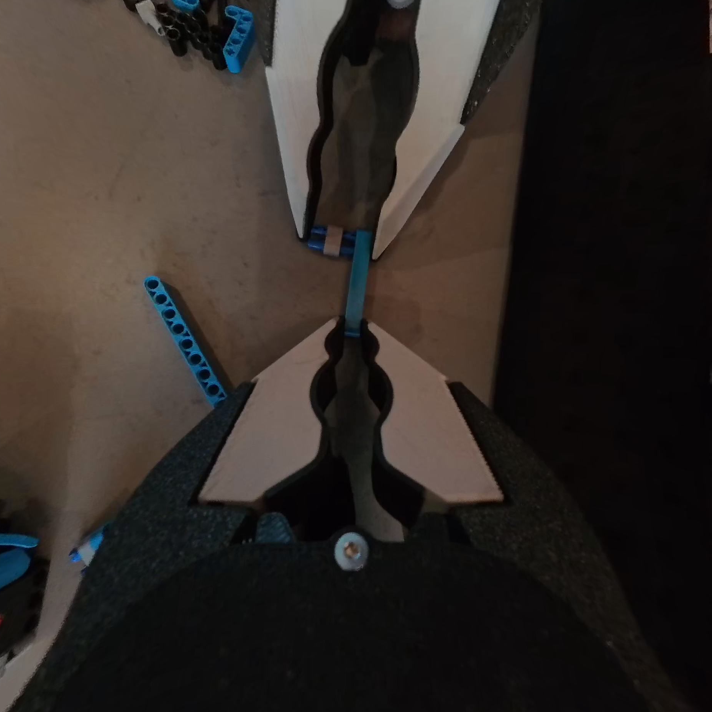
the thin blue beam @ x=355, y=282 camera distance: 15.1 cm
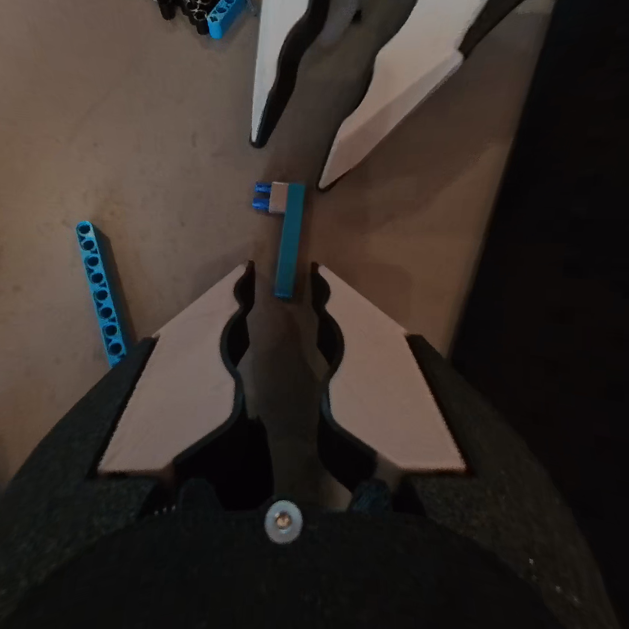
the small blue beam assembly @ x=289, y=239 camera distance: 15.3 cm
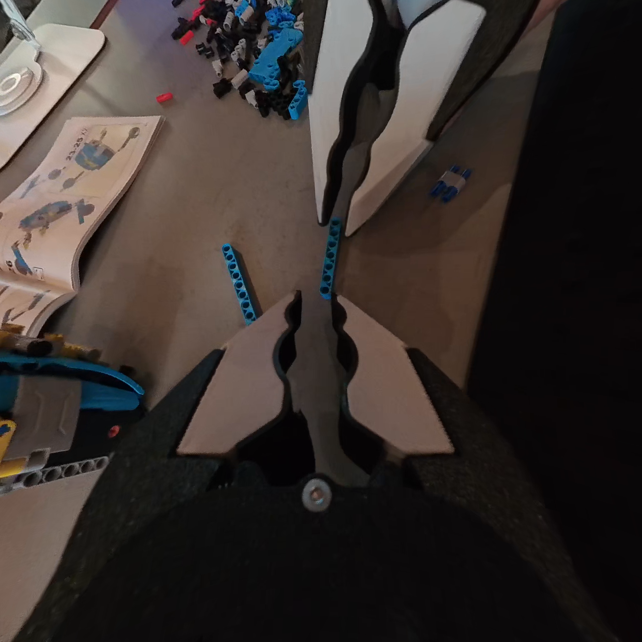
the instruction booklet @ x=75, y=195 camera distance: 24.6 cm
